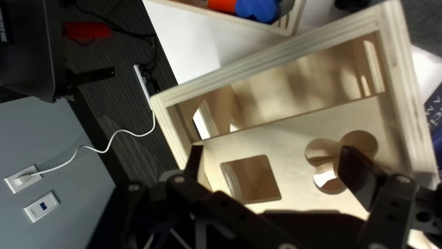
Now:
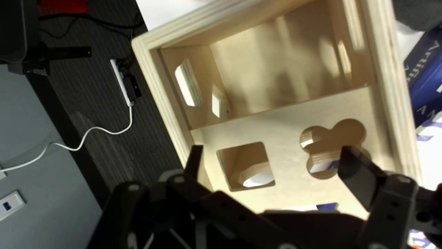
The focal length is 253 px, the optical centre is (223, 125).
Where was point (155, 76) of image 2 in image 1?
[173, 131]
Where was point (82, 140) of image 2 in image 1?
[109, 142]
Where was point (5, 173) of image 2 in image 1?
[40, 175]
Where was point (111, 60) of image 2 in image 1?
[134, 65]
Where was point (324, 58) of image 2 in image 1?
[346, 88]
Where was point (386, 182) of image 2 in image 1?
on the gripper
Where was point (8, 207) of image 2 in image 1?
[44, 207]
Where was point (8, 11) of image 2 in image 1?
[38, 54]
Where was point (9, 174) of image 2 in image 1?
[44, 176]
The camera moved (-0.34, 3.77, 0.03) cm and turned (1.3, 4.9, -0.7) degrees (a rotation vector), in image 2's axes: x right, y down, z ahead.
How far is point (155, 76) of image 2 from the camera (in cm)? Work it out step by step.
In image 1: (173, 131)
Lens distortion: small
With the camera's turn undone = (173, 131) rotated by (-1.3, -4.9, 0.7) degrees = (150, 136)
Parallax in y = 136 - 76 = 60 px
Pixels from centre = 136 - 125 = 11 px
Depth = (focal length × move down - pixels from centre × move ahead) / parallax = (253 × 3.77 - 11 × 0.03) / 60 = (953.81 - 0.33) / 60 = 953.48 / 60 = 15.9 cm
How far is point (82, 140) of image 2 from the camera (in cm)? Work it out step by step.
In image 1: (109, 142)
Lens distortion: small
With the camera's turn undone = (109, 142) rotated by (-1.3, -4.9, 0.7) degrees = (81, 147)
Parallax in y = 147 - 140 = 7 px, too small to triangulate
Depth ≈ 130.6 cm
